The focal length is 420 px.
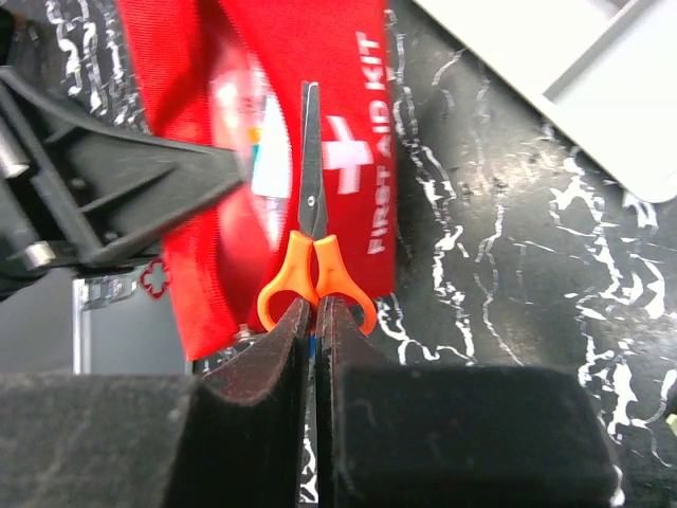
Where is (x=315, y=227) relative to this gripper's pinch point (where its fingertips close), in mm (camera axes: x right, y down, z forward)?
(1, -27, -16)

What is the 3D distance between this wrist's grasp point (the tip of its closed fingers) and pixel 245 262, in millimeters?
64

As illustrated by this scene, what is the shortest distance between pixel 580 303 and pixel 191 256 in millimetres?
235

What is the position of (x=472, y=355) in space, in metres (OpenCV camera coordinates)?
(0.095, 0.069, 0.297)

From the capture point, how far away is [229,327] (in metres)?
0.20

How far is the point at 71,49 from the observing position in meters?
0.48

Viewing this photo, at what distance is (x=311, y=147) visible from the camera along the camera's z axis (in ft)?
0.41

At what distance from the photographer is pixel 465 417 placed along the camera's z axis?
0.104 feet

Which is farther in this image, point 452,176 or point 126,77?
point 126,77

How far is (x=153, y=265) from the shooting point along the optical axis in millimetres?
359

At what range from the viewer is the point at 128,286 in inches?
13.44

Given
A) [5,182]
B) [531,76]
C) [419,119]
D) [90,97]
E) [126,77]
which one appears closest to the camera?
[5,182]

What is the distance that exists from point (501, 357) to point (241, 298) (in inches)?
7.44

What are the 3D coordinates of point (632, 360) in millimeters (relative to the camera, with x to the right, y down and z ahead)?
(180, 63, 253)

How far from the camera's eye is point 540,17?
0.855 feet

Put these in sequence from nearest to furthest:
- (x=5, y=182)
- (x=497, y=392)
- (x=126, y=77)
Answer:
(x=497, y=392) → (x=5, y=182) → (x=126, y=77)

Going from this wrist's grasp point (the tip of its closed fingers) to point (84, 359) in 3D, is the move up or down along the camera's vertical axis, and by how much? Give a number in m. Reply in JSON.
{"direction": "down", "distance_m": 0.061}

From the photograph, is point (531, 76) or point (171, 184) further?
point (531, 76)

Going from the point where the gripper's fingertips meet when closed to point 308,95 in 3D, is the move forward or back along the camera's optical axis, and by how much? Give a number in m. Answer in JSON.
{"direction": "back", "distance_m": 0.023}

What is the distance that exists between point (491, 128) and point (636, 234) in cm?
11.0

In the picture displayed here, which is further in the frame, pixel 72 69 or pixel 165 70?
pixel 72 69

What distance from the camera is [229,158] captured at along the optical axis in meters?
0.20

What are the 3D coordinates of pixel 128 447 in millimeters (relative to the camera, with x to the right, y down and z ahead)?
(-15, 14, 30)

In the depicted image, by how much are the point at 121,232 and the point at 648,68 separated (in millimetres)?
301

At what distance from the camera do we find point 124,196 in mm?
193

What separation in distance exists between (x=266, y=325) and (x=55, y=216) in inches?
4.82

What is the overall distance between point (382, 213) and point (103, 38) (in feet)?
1.40
